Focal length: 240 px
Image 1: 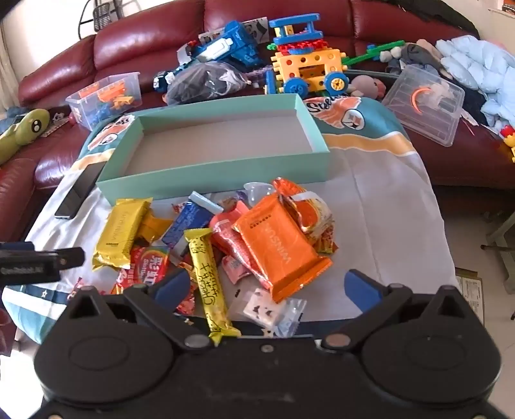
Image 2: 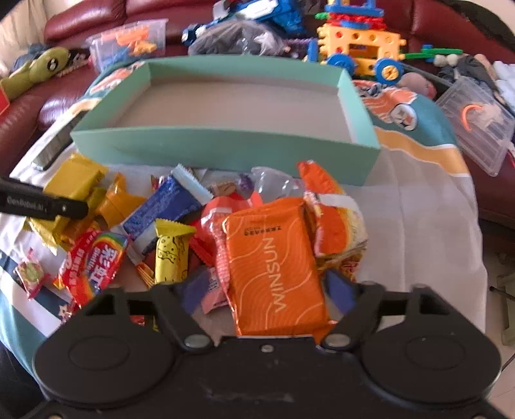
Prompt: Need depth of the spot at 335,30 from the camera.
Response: 41.0cm

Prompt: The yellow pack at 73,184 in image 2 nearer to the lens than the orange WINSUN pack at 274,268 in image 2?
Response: no

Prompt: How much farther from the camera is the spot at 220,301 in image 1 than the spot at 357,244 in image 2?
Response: 8.7cm

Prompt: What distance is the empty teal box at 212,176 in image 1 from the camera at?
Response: 34.5cm

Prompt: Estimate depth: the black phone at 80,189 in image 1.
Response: 39.2cm

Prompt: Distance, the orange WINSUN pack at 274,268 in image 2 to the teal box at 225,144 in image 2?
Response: 14.2cm

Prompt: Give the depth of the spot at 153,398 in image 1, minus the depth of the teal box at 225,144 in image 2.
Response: -20.1cm

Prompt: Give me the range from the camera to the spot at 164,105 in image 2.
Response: 34.7cm

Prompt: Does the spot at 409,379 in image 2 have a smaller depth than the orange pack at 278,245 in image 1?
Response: yes

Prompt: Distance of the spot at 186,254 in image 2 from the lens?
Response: 18.8cm

